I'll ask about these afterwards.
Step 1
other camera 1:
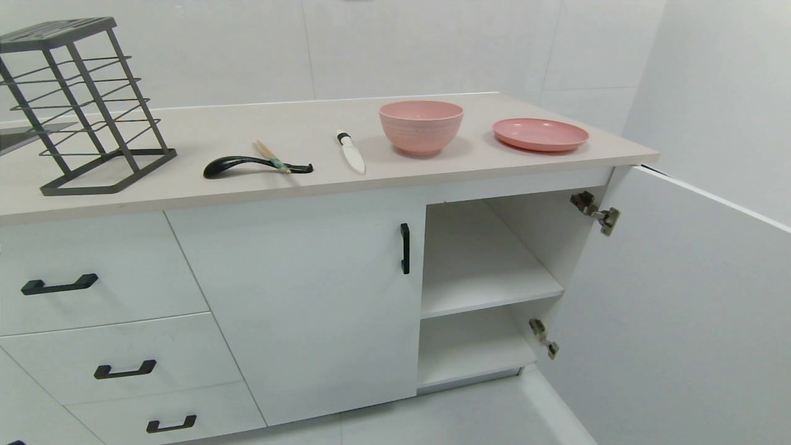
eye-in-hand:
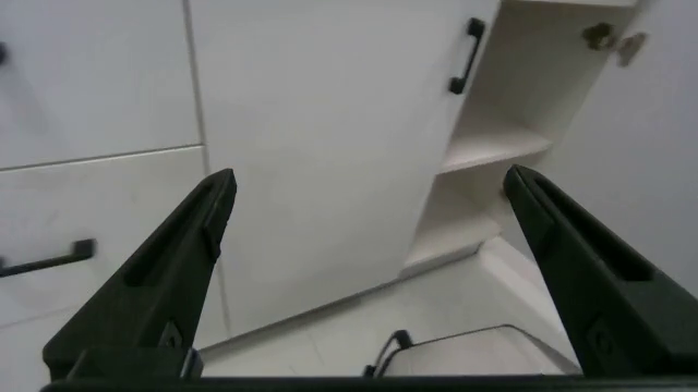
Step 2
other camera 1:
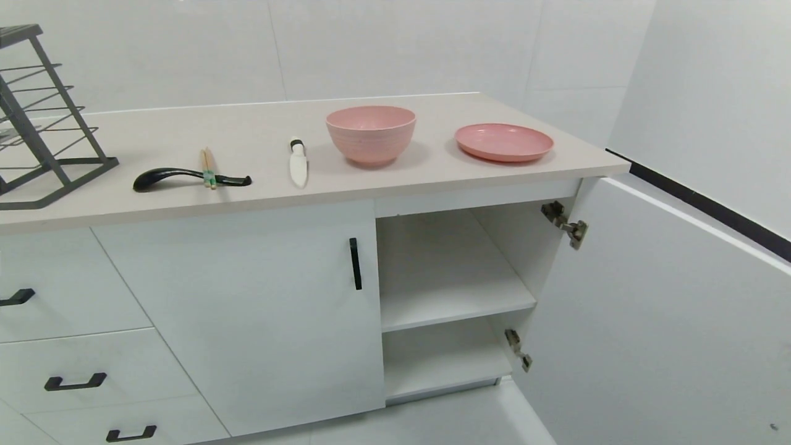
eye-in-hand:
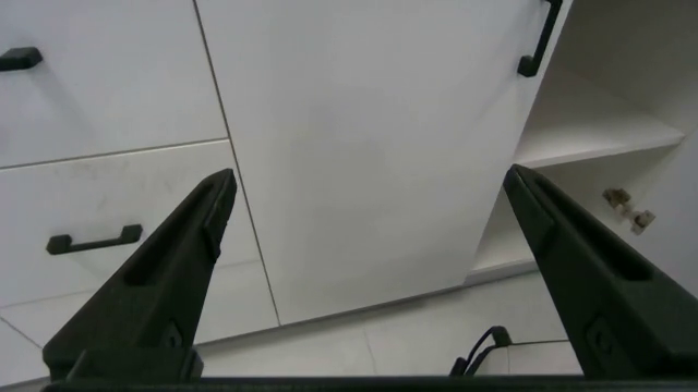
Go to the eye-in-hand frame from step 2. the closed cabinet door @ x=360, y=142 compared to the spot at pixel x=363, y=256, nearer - The closed cabinet door @ x=360, y=142
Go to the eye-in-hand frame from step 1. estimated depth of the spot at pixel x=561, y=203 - 10.6 centimeters
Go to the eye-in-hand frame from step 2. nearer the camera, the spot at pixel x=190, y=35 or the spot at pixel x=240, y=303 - The spot at pixel x=190, y=35
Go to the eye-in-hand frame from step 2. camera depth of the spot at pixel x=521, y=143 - 61.3 centimeters
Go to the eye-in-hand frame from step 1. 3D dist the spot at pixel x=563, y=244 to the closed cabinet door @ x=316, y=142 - 40.2 centimeters
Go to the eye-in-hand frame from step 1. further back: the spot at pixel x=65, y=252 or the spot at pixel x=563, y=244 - The spot at pixel x=65, y=252
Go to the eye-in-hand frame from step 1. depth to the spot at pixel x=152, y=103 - 35.3 centimeters
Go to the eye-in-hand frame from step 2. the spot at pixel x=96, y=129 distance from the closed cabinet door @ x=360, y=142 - 28.4 centimeters
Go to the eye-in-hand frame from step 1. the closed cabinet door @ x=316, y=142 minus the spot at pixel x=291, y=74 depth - 7.5 centimeters
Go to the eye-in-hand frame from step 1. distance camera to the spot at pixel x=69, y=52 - 30.1 centimeters
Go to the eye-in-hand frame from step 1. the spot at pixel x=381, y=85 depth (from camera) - 46.8 centimeters
